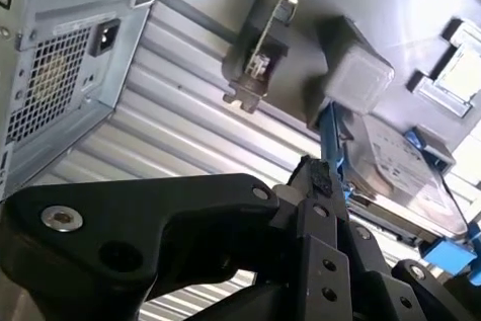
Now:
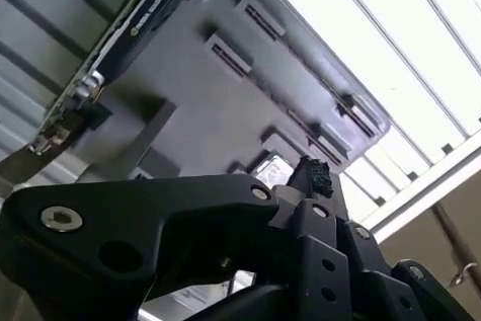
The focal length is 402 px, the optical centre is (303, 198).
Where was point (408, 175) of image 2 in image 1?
out of view
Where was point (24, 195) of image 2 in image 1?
on the gripper
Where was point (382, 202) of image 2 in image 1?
out of view
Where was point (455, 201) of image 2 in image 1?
out of view
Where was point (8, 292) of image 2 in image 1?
on the gripper
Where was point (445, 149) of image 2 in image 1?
out of view
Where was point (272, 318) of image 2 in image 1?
on the gripper
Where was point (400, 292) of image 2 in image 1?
on the gripper
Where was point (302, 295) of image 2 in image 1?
on the gripper
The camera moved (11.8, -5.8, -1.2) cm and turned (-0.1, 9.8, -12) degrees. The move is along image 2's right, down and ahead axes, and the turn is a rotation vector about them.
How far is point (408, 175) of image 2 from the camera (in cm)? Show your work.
Same point in image 1: out of view, so can't triangulate
Depth by eye ~ 38.3 cm
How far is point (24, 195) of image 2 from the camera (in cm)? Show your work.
Same point in image 1: it moves with the camera, so can't triangulate
Depth by eye ~ 7.0 cm
